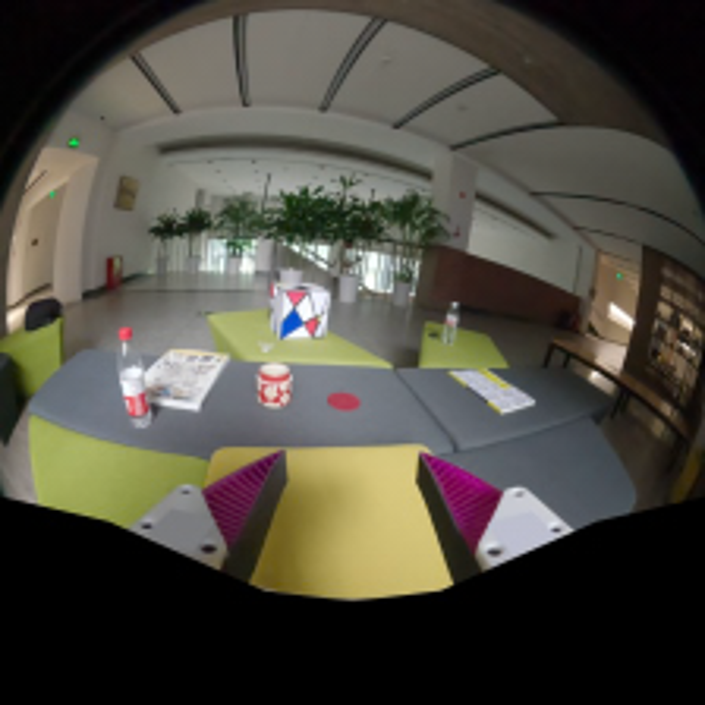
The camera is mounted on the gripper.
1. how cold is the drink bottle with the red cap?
can't tell from a photo
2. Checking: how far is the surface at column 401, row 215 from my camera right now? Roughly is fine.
about 3.9 m
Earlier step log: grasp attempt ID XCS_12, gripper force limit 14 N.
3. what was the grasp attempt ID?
XCS_12
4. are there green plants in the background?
yes, several
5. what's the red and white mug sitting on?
The mug is on the grey surface.
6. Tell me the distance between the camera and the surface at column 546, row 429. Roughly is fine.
about 0.7 m
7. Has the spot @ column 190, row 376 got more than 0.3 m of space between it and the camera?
yep
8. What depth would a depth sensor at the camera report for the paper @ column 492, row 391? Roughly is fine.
about 0.9 m
